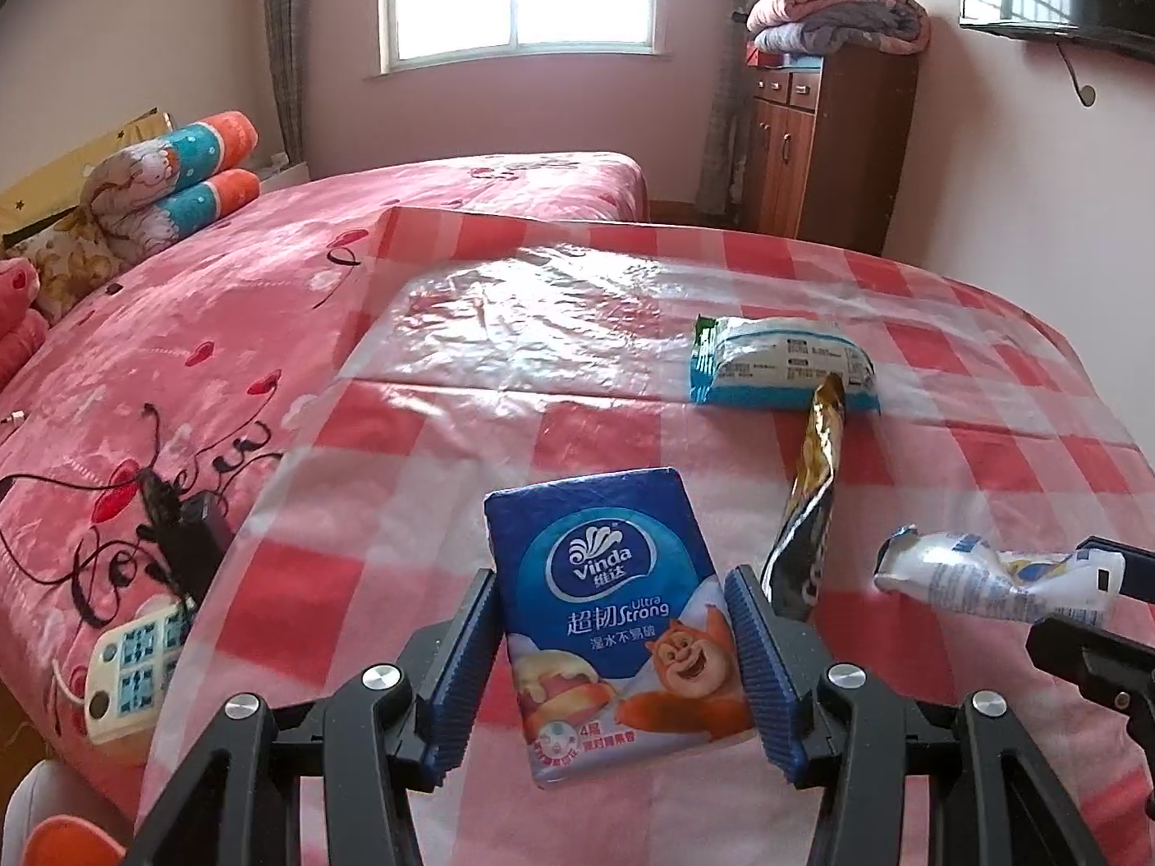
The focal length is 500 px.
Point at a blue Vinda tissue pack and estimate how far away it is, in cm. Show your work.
Location: (615, 611)
Edge pixels: (507, 642), (721, 592)
Apparent size = sqrt((721 - 507)**2 + (642 - 592)**2) = 220 px
Physical size ~ 4.8 cm
Depth = focal length * physical size / apparent size = 500 * 4.8 / 220 = 10.9 cm
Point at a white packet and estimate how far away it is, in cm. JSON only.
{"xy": [957, 574], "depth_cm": 13.0}
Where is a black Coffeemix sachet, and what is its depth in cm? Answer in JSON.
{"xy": [793, 570], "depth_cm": 15.6}
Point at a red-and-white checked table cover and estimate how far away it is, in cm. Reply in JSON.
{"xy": [524, 351], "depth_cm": 28.0}
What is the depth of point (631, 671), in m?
0.10
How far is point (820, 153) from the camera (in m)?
1.18
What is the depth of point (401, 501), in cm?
19.8
